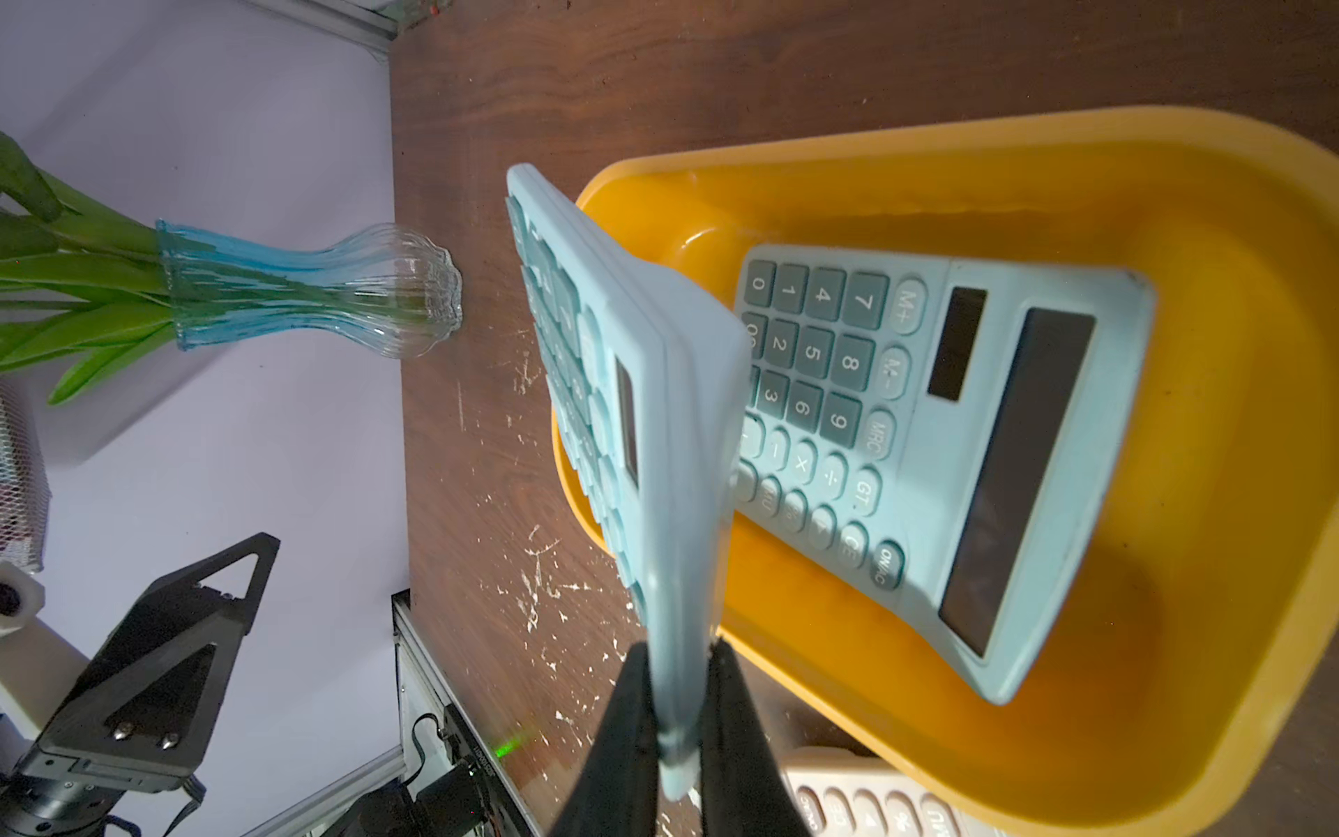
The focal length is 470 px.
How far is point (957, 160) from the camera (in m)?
0.11
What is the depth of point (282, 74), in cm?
46.4
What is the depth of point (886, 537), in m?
0.17
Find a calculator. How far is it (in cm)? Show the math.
Location: (946, 379)
Edge pixels: (921, 635), (948, 257)
Apparent size = √((948 − 921)² + (635 − 257)²) = 379 px
Physical size ≈ 11.5 cm
Distance from the camera = focal length × physical size ÷ apparent size = 470 × 11.5 ÷ 379 = 14.3 cm
